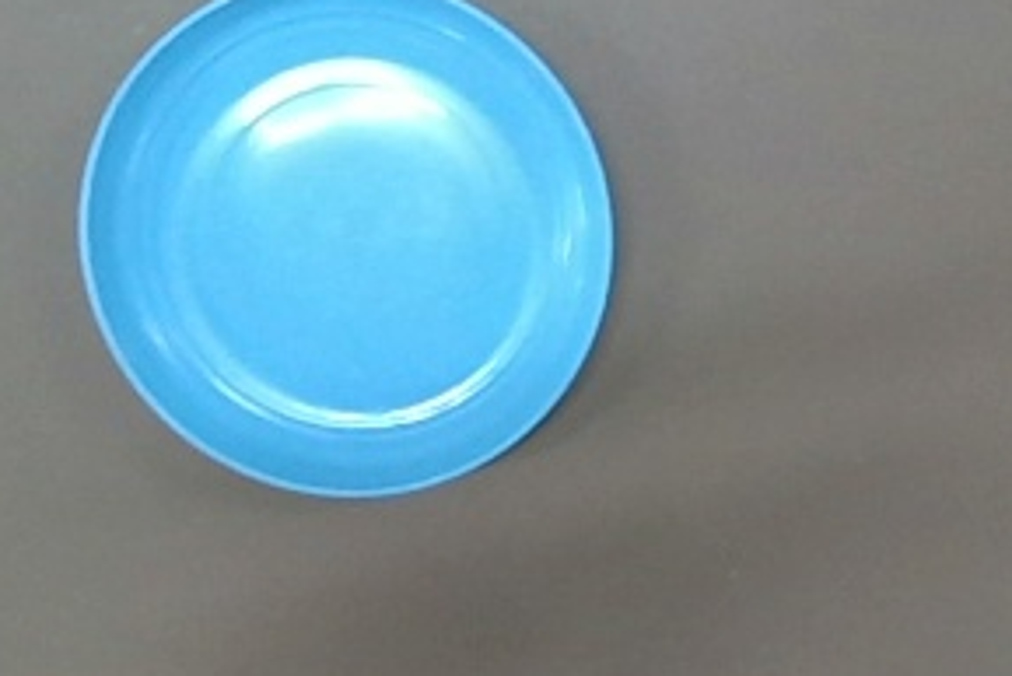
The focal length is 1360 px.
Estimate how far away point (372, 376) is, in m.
0.533
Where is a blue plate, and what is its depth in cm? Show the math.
Location: (344, 225)
Edges: (82, 234), (611, 234)
Span in the image = 611 - 82 = 529 px
True span ≈ 19.6 cm
Depth = focal length · true span / span in the image = 1360 · 19.6 / 529 = 50.4 cm
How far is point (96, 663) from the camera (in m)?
0.554
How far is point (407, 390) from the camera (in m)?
0.534
